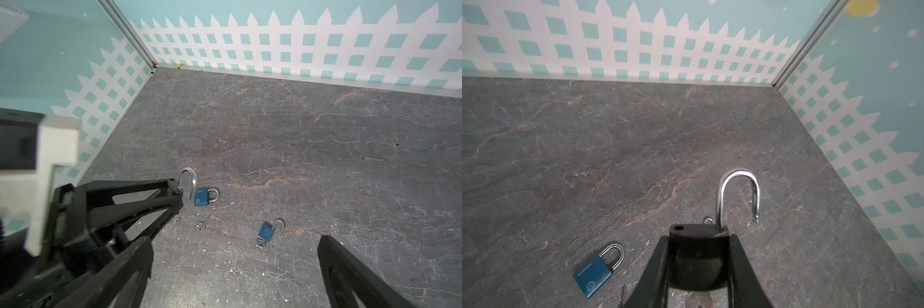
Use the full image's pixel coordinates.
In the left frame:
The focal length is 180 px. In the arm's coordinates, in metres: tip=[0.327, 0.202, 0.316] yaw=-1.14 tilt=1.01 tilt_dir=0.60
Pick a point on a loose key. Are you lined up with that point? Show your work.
Loose key: pixel (202, 224)
Where the gripper would land if it went straight down: (273, 254)
Offset right in the image: about -0.157 m
Offset up in the image: about 0.060 m
Image right, in the arm's axes = (cos(yaw), sin(yaw)) = (cos(-1.14), sin(-1.14)) = (0.418, -0.909)
Image up, in the arm's axes = (-sin(yaw), cos(yaw)) = (0.909, 0.418)
Move = offset right * image right + offset up * image up = -0.157 * (0.418, -0.909) + 0.060 * (0.909, 0.418) = (-0.011, 0.168) m
Goal = tip + move = (0.327, 0.202) + (-0.011, 0.168) = (0.316, 0.370) m
Distance to move = sqrt((-0.011)^2 + 0.168^2) = 0.168 m
Lined up (within 0.02 m)? 0.168 >= 0.02, so no
